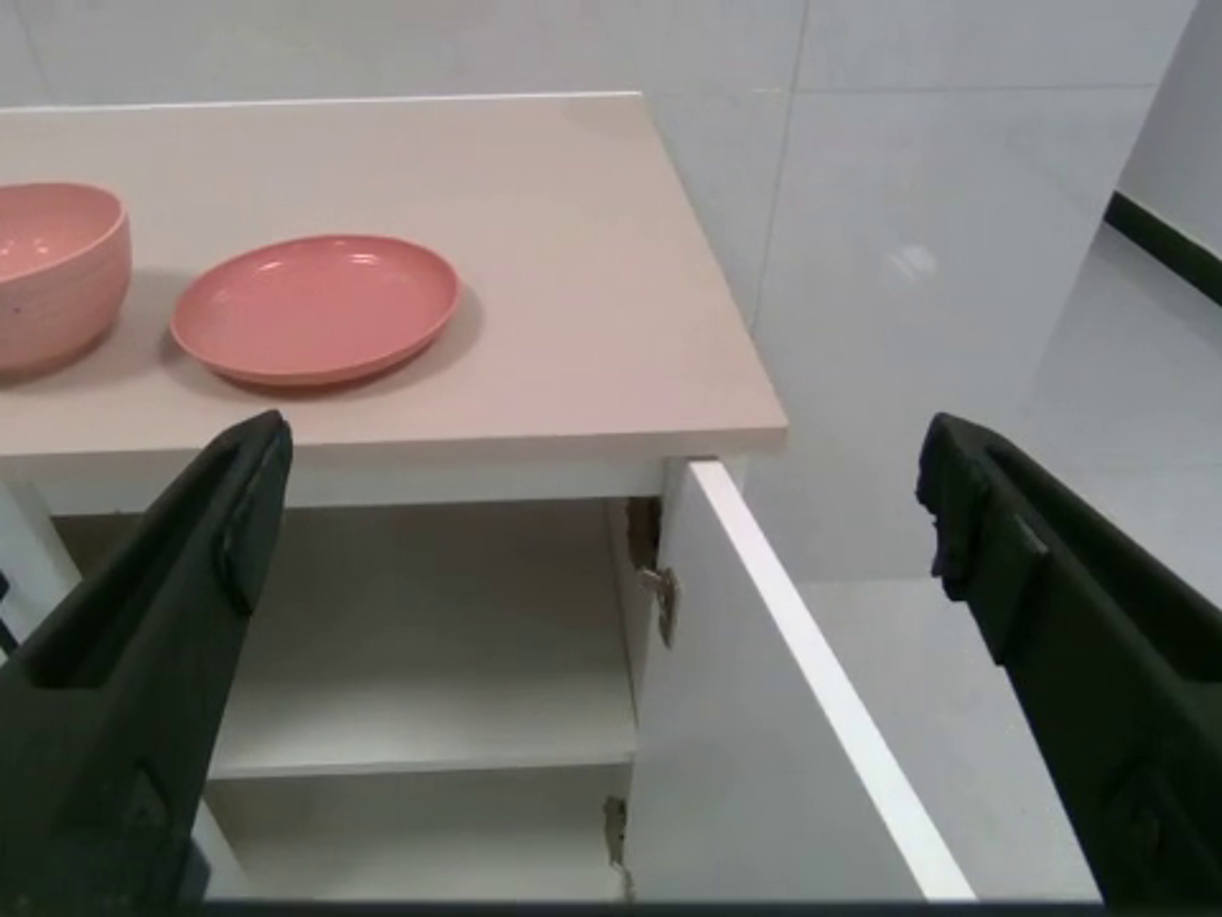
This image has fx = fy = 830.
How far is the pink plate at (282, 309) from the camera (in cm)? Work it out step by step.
True span ~ 16.8 cm
Edges: (176, 309), (454, 309)
Apparent span = 454 - 176 = 278 px
Distance from the camera = focal length * true span / apparent span = 830 * 16.8 / 278 = 50.2 cm
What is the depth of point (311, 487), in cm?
47.0
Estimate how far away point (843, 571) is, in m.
1.433
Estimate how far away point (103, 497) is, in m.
0.467
